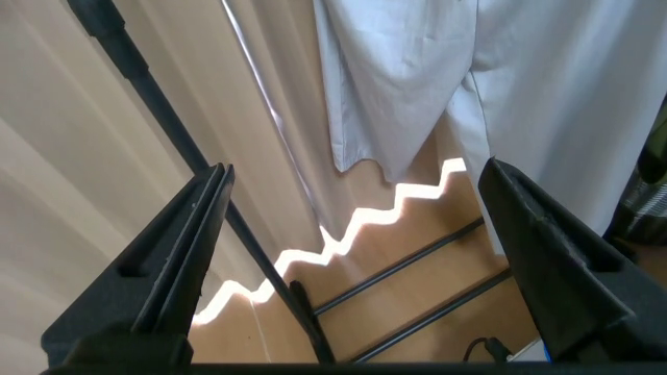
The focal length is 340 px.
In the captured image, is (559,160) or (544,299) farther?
(559,160)

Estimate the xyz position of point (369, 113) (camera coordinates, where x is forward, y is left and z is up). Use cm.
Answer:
(63.9, -7.6, 14.1)

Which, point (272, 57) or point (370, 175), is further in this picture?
point (370, 175)

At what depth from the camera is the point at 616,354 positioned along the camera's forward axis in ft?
0.292

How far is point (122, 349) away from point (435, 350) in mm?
812

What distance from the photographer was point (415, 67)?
49.8cm

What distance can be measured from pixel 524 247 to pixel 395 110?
0.478 meters

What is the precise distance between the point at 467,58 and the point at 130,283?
19.49 inches

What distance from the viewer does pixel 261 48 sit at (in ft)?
2.008

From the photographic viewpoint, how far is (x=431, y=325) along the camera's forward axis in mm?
800

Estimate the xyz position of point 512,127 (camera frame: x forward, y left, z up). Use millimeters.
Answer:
(505, -274, 90)

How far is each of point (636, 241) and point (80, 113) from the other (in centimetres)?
117.5

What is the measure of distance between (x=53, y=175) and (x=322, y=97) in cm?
51.9

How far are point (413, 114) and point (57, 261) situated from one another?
2.522 ft

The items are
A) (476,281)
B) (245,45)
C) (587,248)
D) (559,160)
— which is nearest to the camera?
(587,248)

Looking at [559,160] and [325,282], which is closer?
[559,160]

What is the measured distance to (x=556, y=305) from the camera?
10.9cm

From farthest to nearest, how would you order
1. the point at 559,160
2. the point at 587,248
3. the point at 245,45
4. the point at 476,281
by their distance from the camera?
1. the point at 476,281
2. the point at 245,45
3. the point at 559,160
4. the point at 587,248

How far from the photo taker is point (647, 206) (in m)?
0.682

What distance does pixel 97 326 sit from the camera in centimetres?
8.2

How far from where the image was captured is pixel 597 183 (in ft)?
1.392

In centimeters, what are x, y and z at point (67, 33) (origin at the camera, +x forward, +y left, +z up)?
(47.8, 37.2, 21.9)

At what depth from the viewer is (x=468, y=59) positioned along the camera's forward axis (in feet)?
1.543
